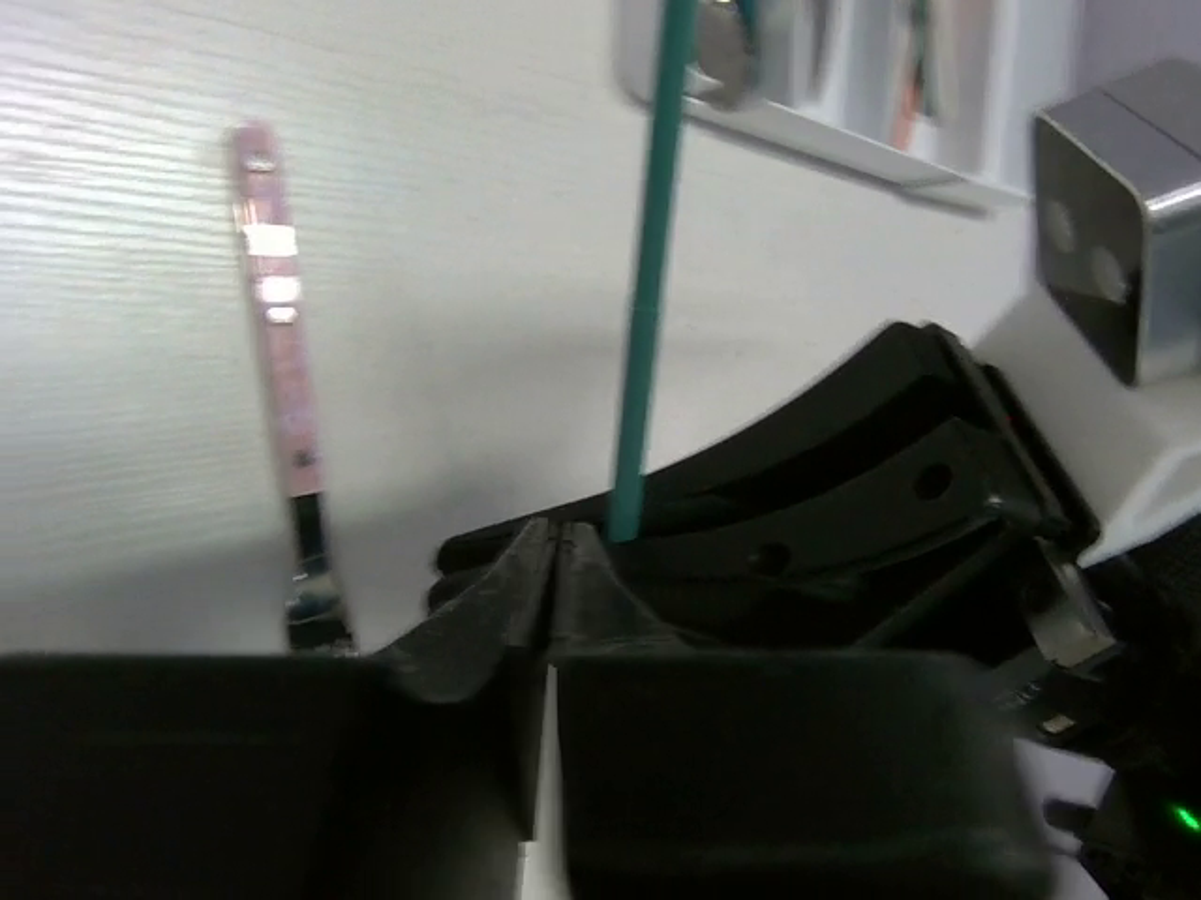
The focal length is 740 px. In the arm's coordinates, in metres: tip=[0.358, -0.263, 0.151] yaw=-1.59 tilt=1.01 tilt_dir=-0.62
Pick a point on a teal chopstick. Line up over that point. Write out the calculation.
Teal chopstick: at (623, 507)
Spot straight below the gripper: (317, 474)
Gap right in the picture ≈ 0.018 m
Gap up in the picture ≈ 0.004 m
Picture right, in the arm's axes = (cos(yaw), sin(yaw)) = (cos(-1.59), sin(-1.59)) = (-0.019, -1.000)
Picture up, in the arm's axes = (-sin(yaw), cos(yaw)) = (1.000, -0.019)
Move = gap right × picture right + gap up × picture up = 0.018 × (-0.019, -1.000) + 0.004 × (1.000, -0.019) = (0.004, -0.018) m
Target = tip + move = (0.358, -0.263) + (0.004, -0.018) = (0.362, -0.281) m
Length of the move = √(0.004² + (-0.018)²) = 0.018 m
Already lined up (within 0.02 m)? 0.018 < 0.02, so yes
